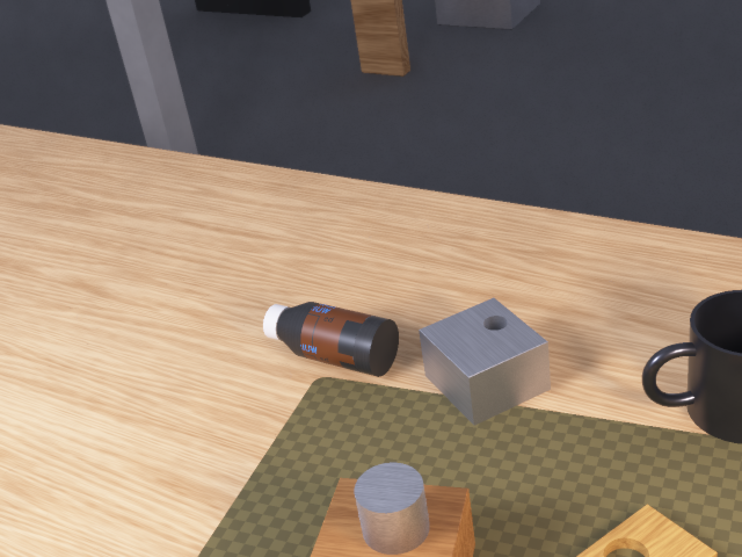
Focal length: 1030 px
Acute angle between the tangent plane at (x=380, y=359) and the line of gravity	0 deg
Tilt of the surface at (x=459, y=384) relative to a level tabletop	90 deg
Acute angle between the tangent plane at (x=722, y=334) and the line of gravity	0 deg
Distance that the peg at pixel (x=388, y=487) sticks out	1.4 inches
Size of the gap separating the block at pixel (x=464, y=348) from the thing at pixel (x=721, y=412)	3.1 inches
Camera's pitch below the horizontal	33 deg
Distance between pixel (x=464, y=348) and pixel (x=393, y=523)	8.3 inches
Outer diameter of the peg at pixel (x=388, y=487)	1.7 inches
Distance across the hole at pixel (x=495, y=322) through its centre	0.8 inches
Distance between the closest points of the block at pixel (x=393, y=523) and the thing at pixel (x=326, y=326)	6.0 inches
